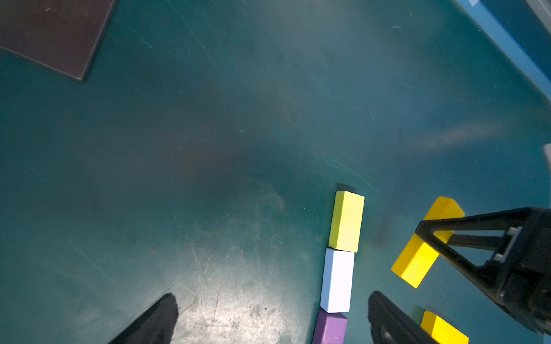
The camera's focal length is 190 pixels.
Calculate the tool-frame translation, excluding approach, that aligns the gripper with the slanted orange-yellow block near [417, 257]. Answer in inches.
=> 5.5 to the right, 2.2 down
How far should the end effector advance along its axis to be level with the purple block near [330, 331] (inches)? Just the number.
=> 1.9
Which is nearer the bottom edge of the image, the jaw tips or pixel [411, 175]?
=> The jaw tips.
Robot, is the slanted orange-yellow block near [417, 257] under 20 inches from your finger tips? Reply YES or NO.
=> YES.
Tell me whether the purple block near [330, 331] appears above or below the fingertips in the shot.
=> Below.
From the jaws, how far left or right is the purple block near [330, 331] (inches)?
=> 2.3 to the right
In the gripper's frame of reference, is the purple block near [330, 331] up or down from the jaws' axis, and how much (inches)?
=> 5.0 down
